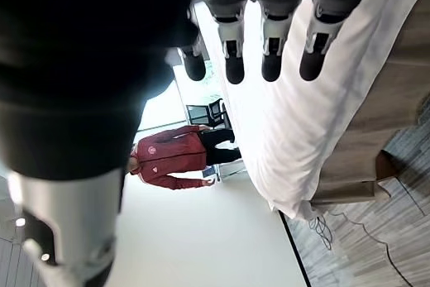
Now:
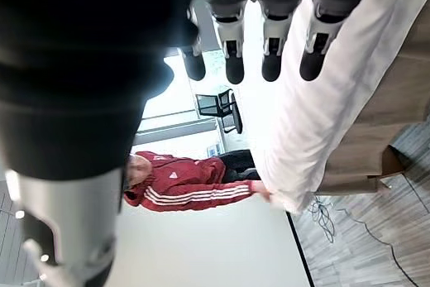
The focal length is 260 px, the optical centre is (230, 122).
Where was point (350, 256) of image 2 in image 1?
[348, 263]
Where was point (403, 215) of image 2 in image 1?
[400, 219]
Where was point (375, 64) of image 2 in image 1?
[365, 70]
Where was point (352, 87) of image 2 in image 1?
[343, 94]
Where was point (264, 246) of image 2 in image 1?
[261, 256]
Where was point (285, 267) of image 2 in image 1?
[284, 277]
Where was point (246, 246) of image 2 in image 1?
[243, 257]
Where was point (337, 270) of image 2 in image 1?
[337, 278]
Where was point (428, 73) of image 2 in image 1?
[417, 77]
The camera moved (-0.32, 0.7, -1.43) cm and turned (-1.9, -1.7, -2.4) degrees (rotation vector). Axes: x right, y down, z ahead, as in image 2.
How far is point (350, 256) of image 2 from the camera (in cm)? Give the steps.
In image 1: (348, 263)
Lens distortion: small
Without the rotation = (348, 263) rotated by (1.9, 1.7, 2.4) degrees = (349, 259)
Parallax in y = 259 - 256 = 3 px, too small to triangulate
Estimated depth ~ 153.8 cm
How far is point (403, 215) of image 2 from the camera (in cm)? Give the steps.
In image 1: (400, 219)
Lens distortion: small
Without the rotation = (400, 219) rotated by (1.9, 1.7, 2.4) degrees = (405, 218)
Parallax in y = 218 - 215 = 3 px, too small to triangulate
Estimated depth ~ 104.8 cm
